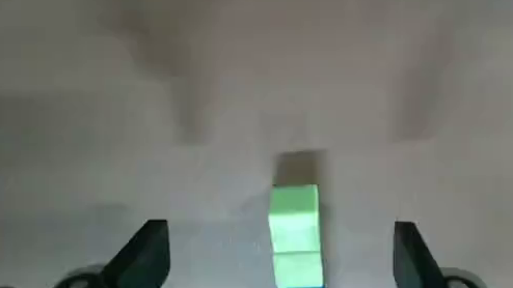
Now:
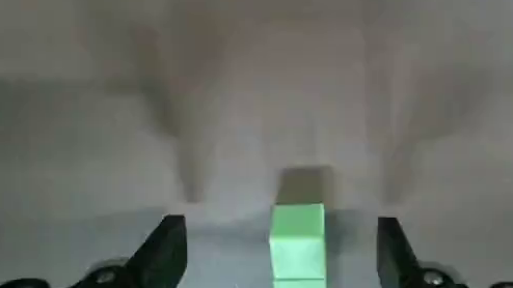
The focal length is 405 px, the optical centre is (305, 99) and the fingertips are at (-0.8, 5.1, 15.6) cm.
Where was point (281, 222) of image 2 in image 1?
[278, 202]
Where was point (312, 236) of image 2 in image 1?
[307, 214]
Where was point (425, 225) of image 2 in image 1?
[428, 208]
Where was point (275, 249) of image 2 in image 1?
[274, 226]
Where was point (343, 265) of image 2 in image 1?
[338, 236]
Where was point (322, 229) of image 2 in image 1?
[316, 207]
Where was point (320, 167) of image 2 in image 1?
[316, 151]
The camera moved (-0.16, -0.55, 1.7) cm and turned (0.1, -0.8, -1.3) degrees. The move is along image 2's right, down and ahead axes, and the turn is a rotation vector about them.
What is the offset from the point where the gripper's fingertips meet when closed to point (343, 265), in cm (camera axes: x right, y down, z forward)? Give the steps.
In image 1: (338, 236)
Lens distortion: small
With the camera's turn undone = (338, 236) rotated by (-0.1, 0.8, 1.3) degrees = (341, 238)
Parallax in y = 238 − 265 = -27 px
Pixels from centre = 238 − 99 = 139 px
Depth = (focal length × move down − pixels from centre × move ahead) ÷ parallax = (405 × (-0.55) − 139 × 1.7) ÷ (-27) = (-222.75 − 236.3) ÷ (-27) = -459.05 ÷ (-27) = 17.0 cm
Right of the camera = (x − centre x) × depth ÷ focal length = (343 − 305) × 17.0 ÷ 405 = 1.6 cm
Down from the camera = (y − centre y) × depth ÷ focal length = (265 − 99) × 17.0 ÷ 405 = 7.0 cm
From the fingertips = (right, down, depth) − fingertips = (1.6, 7.0, 17.0) − (-0.8, 5.1, 15.6) = (2.4, 1.9, 1.4) cm
Would closing now pinch that exact spot? no
